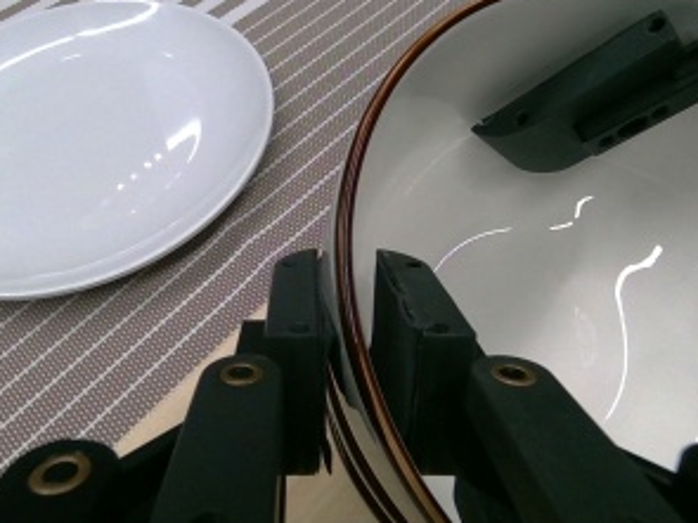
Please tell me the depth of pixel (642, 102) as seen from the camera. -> Around 9.3 cm
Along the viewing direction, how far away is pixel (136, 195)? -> Around 23.6 cm
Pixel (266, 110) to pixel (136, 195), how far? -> Around 7.5 cm
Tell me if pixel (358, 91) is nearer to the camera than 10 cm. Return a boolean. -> False
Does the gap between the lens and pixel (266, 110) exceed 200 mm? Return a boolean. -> True
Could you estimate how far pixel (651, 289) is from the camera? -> Around 14.9 cm
